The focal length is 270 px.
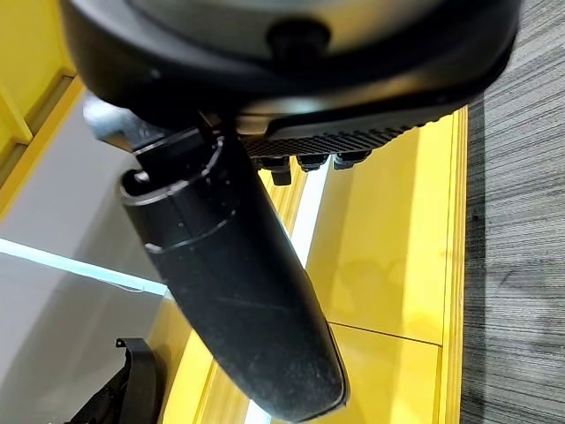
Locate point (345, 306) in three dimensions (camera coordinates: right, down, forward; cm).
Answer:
(14.7, 19.6, 60.7)

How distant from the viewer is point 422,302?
487 millimetres

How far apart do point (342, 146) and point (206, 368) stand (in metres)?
0.293

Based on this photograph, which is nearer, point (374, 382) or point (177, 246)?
point (177, 246)

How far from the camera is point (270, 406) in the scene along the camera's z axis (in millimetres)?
88

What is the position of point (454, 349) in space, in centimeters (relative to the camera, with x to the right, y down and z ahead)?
(29.2, 21.8, 44.7)

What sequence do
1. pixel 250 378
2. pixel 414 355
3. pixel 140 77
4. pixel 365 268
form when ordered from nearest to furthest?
pixel 140 77, pixel 250 378, pixel 414 355, pixel 365 268

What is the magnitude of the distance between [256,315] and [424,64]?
7.2cm

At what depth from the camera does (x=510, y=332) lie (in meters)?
0.494

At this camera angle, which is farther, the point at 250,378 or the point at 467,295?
the point at 467,295

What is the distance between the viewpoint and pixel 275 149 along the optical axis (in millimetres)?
79

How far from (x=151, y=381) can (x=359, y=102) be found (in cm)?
43.9

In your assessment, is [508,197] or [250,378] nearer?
[250,378]

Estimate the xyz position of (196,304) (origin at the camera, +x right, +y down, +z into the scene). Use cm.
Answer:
(-2.2, 2.2, 7.0)

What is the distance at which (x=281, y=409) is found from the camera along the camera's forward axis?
8.9cm

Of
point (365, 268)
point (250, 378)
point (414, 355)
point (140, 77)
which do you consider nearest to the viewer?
point (140, 77)

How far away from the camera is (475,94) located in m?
0.061

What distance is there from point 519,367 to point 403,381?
0.710 ft

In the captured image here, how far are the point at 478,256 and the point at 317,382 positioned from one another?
64.2cm

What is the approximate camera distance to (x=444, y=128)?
58.8cm

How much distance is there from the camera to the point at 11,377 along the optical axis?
1.959 ft

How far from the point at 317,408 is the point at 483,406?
60.4cm

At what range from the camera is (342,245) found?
2.257 ft
